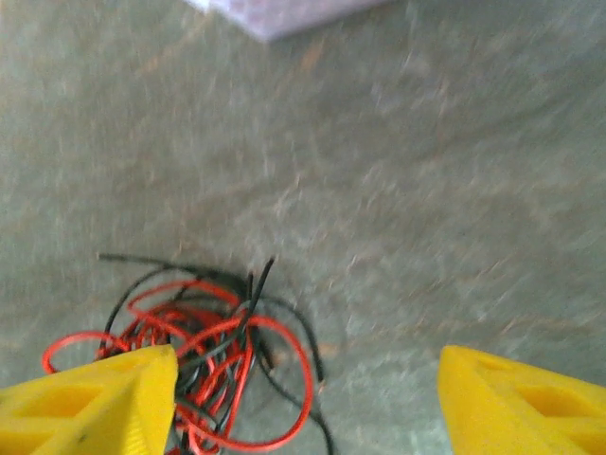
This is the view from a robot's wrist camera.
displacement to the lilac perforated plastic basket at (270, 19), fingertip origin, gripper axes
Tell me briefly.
2.2 cm left, 8.6 cm up and 17.5 cm forward to get there.
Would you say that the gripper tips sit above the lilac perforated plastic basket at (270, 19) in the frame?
No.
